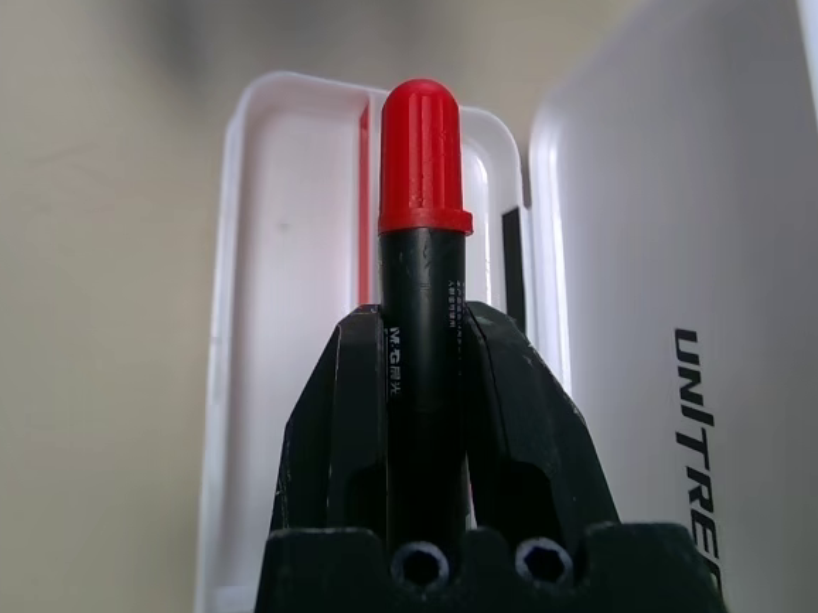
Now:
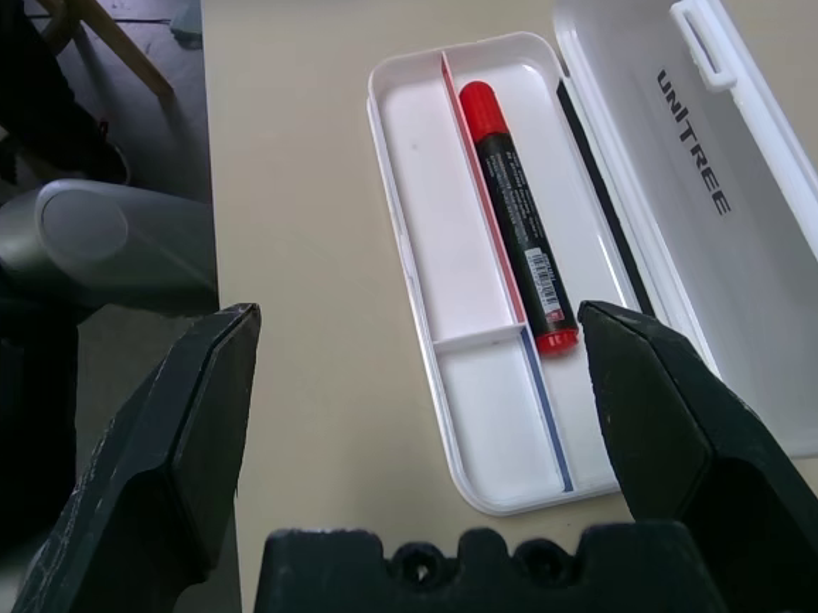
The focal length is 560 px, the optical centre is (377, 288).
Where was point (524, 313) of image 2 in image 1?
hidden
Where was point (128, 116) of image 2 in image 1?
out of view
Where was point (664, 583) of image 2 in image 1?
on the gripper
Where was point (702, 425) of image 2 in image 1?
on the gripper
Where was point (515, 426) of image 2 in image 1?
out of view
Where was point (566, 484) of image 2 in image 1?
out of view
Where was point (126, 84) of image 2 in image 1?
out of view
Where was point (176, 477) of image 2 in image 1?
on the gripper
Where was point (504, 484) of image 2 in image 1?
out of view
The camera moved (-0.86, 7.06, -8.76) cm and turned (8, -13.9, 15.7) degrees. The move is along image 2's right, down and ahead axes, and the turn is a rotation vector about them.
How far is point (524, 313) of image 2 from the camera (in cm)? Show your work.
Match in image 1: hidden, so can't triangulate
Depth by eye ~ 20.9 cm
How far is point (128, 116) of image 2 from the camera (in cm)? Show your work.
Match in image 1: out of view, so can't triangulate
Depth by eye ~ 129.7 cm
